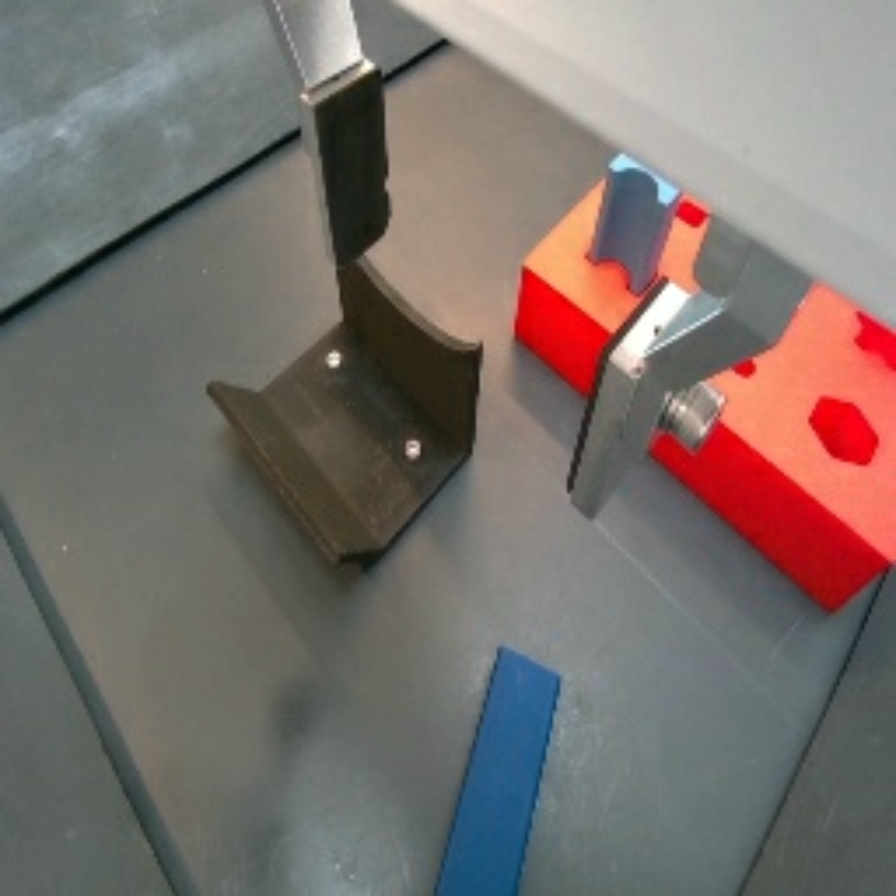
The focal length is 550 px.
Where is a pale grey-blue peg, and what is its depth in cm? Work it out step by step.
Pixel: (635, 218)
Edges: (601, 216), (667, 237)
Size in the image = sqrt((667 - 601)**2 + (237 - 216)**2) = 69 px
True size ~ 4.0 cm
Distance = focal length * true size / size in the image = 550 * 4.0 / 69 = 31.9 cm
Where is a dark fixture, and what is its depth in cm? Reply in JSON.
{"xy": [351, 439], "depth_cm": 33.9}
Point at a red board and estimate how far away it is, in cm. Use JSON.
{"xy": [754, 439], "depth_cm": 29.0}
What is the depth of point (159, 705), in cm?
27.5
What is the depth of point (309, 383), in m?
0.357
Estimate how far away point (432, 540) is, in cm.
31.7
